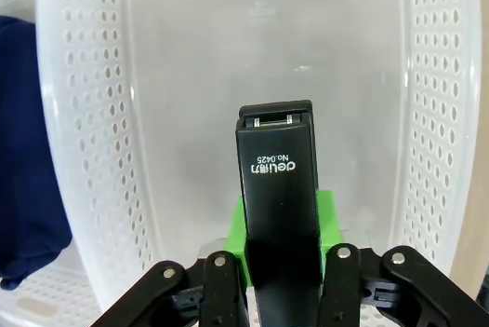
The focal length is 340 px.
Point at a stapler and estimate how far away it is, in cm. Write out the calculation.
Pixel: (276, 183)
Endpoints: (243, 220), (318, 215)
Apparent size = sqrt((318 - 243)^2 + (220 - 215)^2) = 75 px
Real size: about 2.7 cm
Distance = focal length * real size / apparent size = 340 * 2.7 / 75 = 12.2 cm
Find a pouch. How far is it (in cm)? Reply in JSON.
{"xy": [2, 173], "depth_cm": 20.3}
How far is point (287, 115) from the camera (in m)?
0.128
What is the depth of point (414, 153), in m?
0.205
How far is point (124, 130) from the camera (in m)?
0.217
